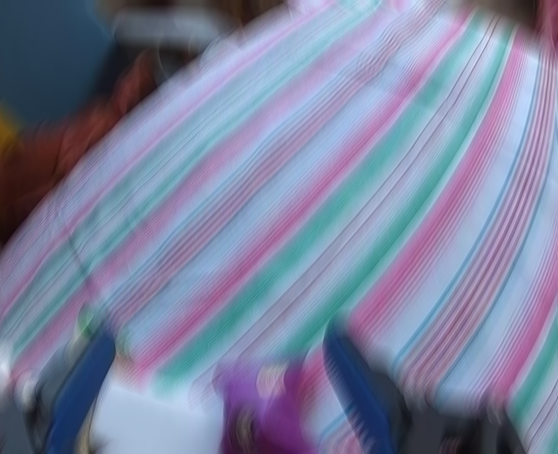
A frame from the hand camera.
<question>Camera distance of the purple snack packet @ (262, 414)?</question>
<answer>approx. 131 mm</answer>
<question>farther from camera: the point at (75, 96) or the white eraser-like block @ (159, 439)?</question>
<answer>the point at (75, 96)</answer>
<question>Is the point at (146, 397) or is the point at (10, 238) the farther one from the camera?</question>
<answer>the point at (10, 238)</answer>
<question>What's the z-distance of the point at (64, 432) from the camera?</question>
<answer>approx. 54 mm</answer>
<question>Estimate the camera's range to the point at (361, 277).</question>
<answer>approx. 191 mm</answer>
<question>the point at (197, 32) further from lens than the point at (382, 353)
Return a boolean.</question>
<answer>true</answer>
